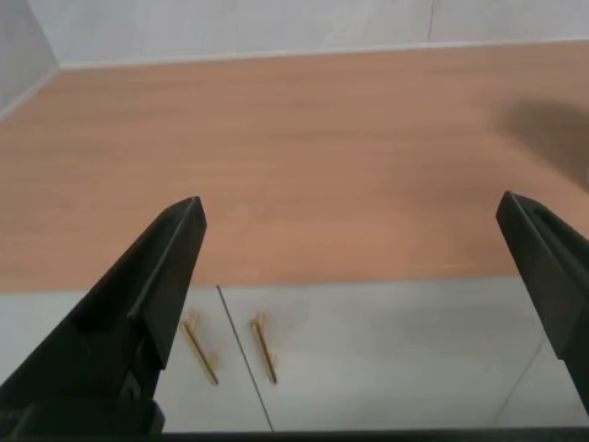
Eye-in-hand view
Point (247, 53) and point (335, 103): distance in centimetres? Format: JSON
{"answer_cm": 30.5}

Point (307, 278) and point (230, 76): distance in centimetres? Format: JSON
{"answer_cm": 52.4}

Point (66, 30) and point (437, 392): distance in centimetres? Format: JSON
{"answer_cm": 101.1}

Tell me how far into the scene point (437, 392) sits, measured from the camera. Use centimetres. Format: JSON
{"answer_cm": 65.8}

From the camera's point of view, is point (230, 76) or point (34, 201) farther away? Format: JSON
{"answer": "point (230, 76)"}

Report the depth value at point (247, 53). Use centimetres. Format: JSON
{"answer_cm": 86.2}

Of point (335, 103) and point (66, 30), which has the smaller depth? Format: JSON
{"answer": "point (335, 103)"}

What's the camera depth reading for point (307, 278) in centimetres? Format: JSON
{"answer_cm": 40.2}

